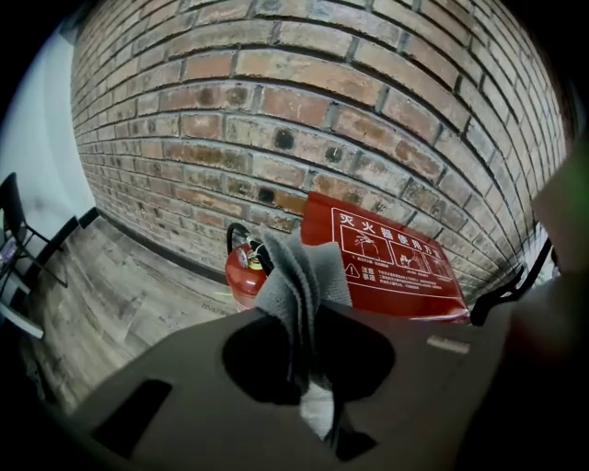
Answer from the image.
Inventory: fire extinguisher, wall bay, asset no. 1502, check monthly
Work out which of the spot at pixel (197, 182) and the spot at pixel (386, 144) is closer to the camera. the spot at pixel (386, 144)
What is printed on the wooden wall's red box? The wall is brick; the box has Chinese text and pictures.
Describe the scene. A gripper holds a piece of cloth in front of a brick wall. Near the wall are a fire extinguisher and a red box printed with white Chinese text and diagrams. Wood-look flooring runs to the left, where part of a dark chair is visible.
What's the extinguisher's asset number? 1502
Could you estimate how far the spot at pixel (253, 201) is from the camera? Give it in cm. Round it. 30 centimeters
Is the spot at pixel (419, 269) nearer the camera than the spot at pixel (404, 297), or is it the reverse? the spot at pixel (404, 297)
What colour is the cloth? Grey.
Check whether the spot at pixel (220, 303) lies at a greater depth than the box @ (391, 259). Write 1 for yes and 0 for no. 1
